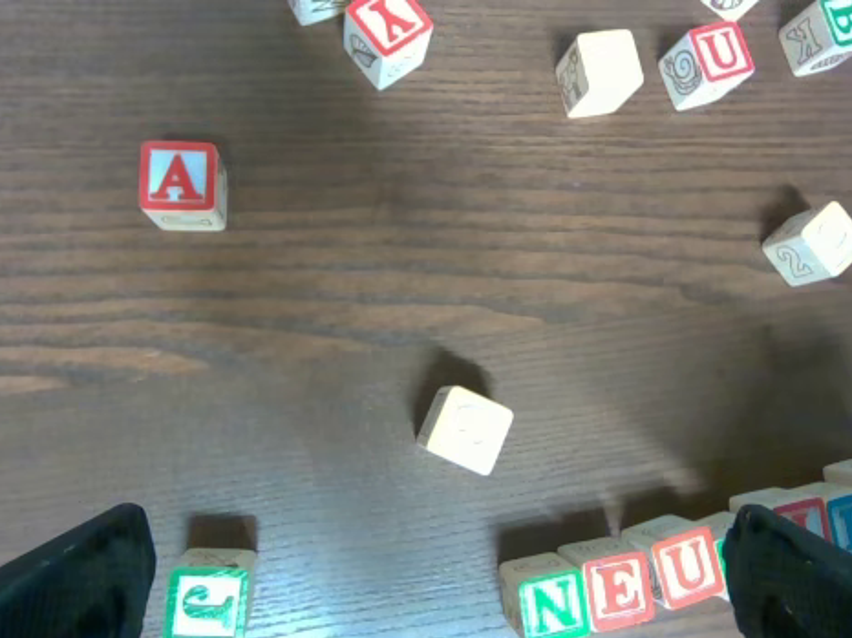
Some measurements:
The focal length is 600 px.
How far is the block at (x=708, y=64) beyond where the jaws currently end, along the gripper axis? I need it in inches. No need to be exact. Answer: About 10 inches along the axis.
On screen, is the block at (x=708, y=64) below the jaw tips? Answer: No.
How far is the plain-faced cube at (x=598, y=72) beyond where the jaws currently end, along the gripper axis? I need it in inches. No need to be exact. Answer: About 10 inches along the axis.
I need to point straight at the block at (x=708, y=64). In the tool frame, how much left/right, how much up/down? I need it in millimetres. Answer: Go 140 millimetres right and 62 millimetres up.
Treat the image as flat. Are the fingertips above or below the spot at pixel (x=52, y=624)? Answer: In the image, the fingertips are above the spot at pixel (x=52, y=624).
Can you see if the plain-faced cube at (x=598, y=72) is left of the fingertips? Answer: No
